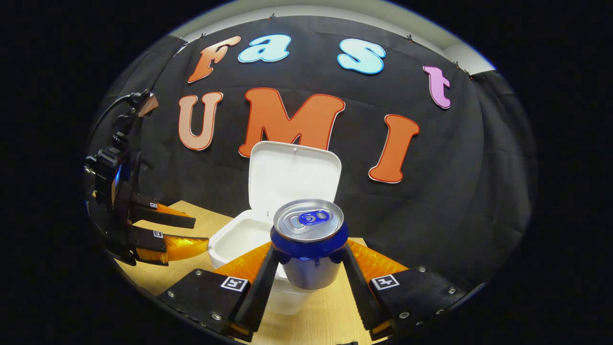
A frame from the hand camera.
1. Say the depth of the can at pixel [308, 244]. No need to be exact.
approx. 10 cm
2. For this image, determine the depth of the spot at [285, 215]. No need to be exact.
approx. 12 cm
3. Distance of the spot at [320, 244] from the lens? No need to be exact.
approx. 10 cm
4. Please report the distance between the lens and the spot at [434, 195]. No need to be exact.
approx. 55 cm
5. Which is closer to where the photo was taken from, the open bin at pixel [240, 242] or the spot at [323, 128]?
the open bin at pixel [240, 242]
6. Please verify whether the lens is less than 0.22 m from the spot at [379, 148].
no
